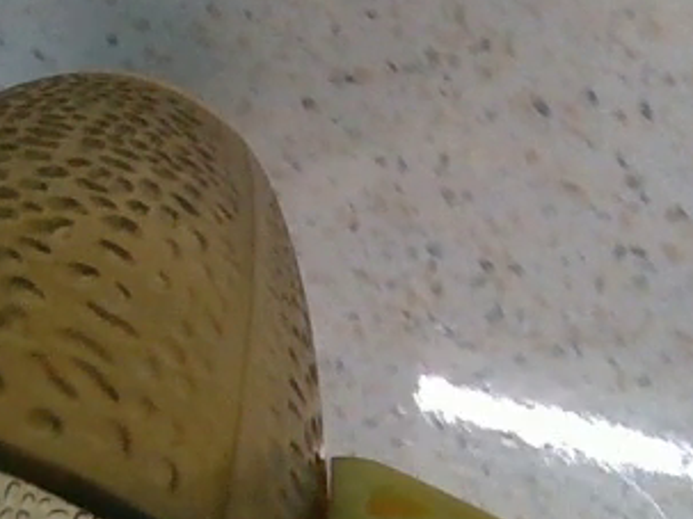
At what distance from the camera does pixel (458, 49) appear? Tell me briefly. It's about 15.1 centimeters away.
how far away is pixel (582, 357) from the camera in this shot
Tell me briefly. It's about 17.3 centimeters away.
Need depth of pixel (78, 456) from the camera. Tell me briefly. 6.1 centimeters, roughly.
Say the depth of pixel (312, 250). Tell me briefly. Pixel (312, 250) sits about 17.0 centimeters away.
